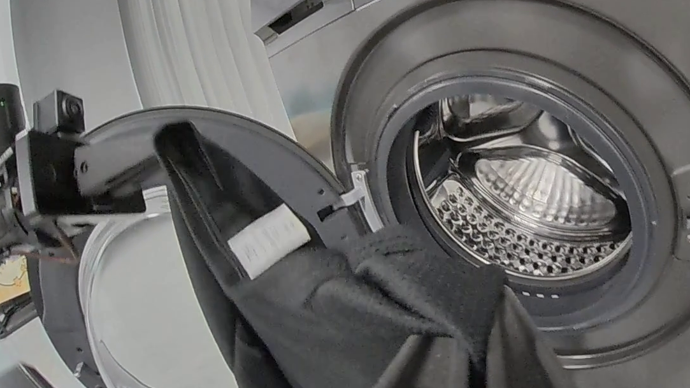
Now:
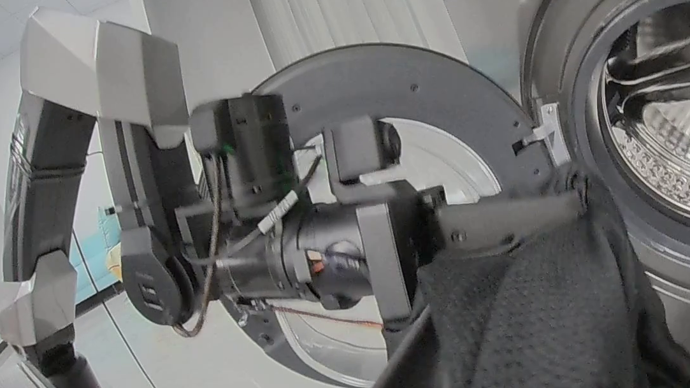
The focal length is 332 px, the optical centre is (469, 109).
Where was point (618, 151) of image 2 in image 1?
[434, 210]
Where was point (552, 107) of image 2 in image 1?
[361, 174]
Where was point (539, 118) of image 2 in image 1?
[350, 183]
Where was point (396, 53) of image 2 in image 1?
[204, 120]
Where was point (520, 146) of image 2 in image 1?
[328, 211]
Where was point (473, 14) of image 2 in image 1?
[292, 77]
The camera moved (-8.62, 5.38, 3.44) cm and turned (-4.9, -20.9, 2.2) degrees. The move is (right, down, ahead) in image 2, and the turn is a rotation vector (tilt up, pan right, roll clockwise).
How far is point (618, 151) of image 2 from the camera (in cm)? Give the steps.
Same point in image 1: (434, 210)
Lens distortion: too large to triangulate
Depth by eye: about 45.3 cm
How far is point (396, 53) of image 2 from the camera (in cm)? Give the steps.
Same point in image 1: (204, 120)
Lens distortion: too large to triangulate
Depth by eye: about 36.9 cm
